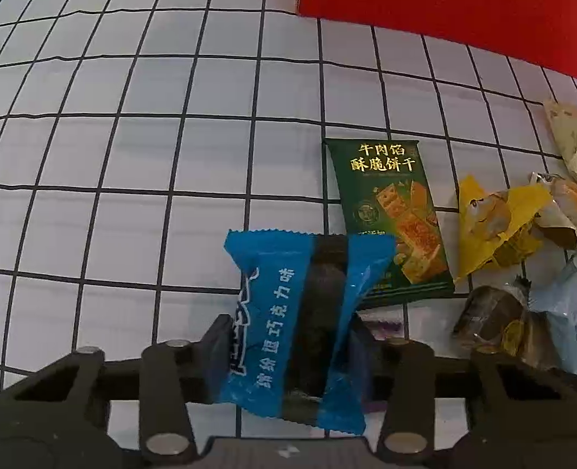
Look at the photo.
<question>How far does the surface at (240, 141) lie from the point of view of this shot?</question>
<answer>206 millimeters</answer>
<question>How far does the surface at (91, 187) lie from the point of view of this shot?</question>
<answer>188 millimeters</answer>
<question>How far does the surface at (429, 326) lie from the point of view of this shot?</question>
<answer>183 millimeters</answer>
<question>How far does the surface at (39, 361) lie from the point of view of this shot?</question>
<answer>155 millimeters</answer>
<question>How far does the surface at (210, 198) lie from the point of view of this shot?</question>
<answer>193 millimeters</answer>
